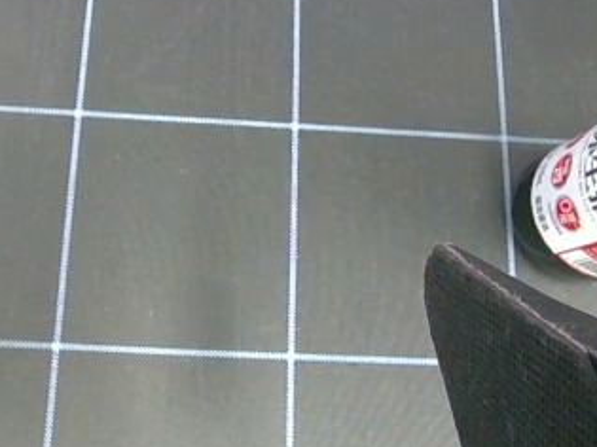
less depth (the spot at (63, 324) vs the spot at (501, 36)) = the spot at (63, 324)
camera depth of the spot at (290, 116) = 35.9 cm
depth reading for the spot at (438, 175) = 36.6 cm
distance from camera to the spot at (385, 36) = 37.6 cm
